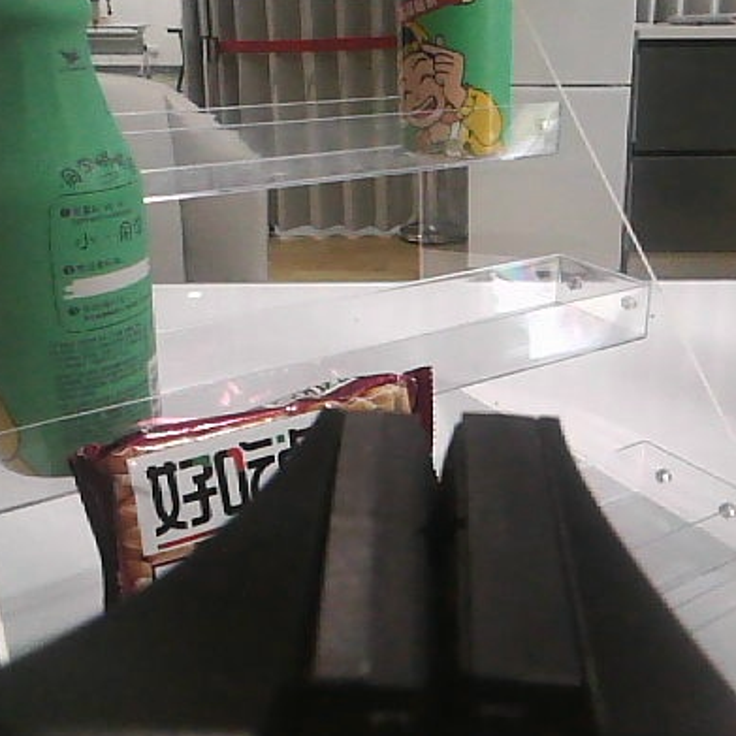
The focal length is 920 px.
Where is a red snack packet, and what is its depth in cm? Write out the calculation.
Location: (160, 488)
Edge pixels: (93, 529), (381, 373)
Span in pixels = sqrt((381 - 93)^2 + (529 - 373)^2) = 328 px
Real span ≈ 12.7 cm
Distance from the camera = focal length * real span / span in pixels = 920 * 12.7 / 328 = 35.6 cm
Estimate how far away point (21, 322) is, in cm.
33.9
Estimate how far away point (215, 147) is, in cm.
44.8
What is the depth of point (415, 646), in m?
0.07
